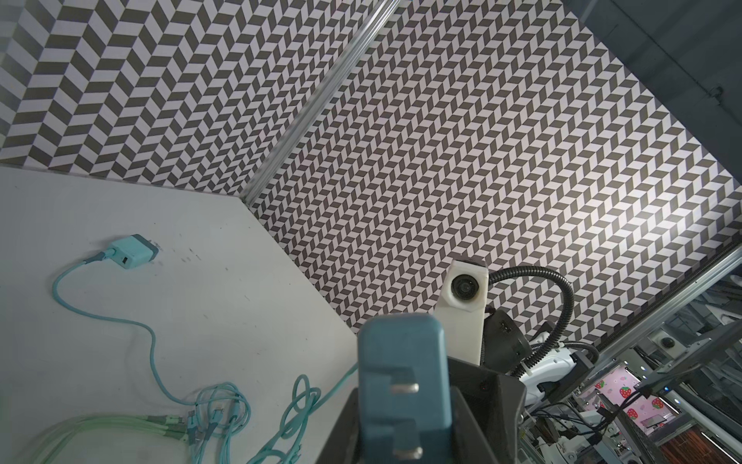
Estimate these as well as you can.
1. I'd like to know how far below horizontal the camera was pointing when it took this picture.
about 13°
